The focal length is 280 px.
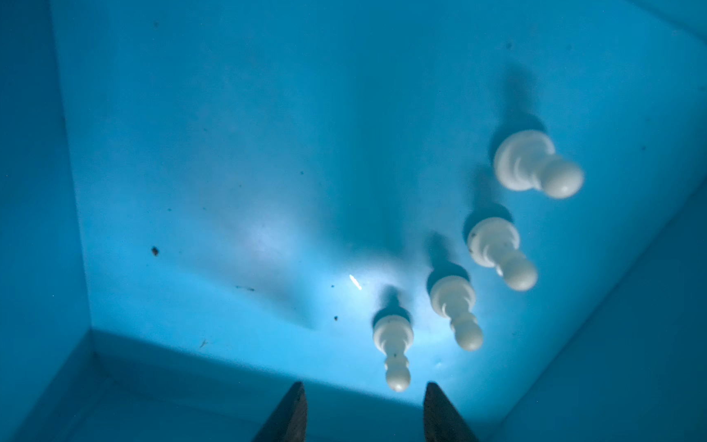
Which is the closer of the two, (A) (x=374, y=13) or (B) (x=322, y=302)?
(A) (x=374, y=13)

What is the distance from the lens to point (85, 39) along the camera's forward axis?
2.96 inches

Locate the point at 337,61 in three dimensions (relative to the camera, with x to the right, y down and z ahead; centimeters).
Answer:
(-0.4, -3.8, 7.4)

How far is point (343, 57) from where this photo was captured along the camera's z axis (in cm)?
7.4

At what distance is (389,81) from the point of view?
0.076m

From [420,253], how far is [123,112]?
9.6 cm

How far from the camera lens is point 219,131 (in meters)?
0.082

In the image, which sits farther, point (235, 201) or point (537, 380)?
point (537, 380)

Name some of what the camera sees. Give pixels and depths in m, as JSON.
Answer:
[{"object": "blue tray", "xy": [614, 367], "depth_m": 0.087}]

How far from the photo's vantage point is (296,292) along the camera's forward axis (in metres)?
0.103

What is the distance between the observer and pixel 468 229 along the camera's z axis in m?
0.090

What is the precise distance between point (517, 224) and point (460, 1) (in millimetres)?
61

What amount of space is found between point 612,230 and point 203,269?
0.140 metres

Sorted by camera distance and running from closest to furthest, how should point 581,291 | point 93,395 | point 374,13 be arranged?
point 374,13 < point 581,291 < point 93,395

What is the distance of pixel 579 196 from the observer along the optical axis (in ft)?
0.277

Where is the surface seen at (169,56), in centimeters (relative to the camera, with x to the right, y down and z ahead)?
(-4.8, -4.0, 7.6)

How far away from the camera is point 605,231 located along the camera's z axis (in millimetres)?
88

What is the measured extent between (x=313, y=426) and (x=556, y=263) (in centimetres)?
12.8
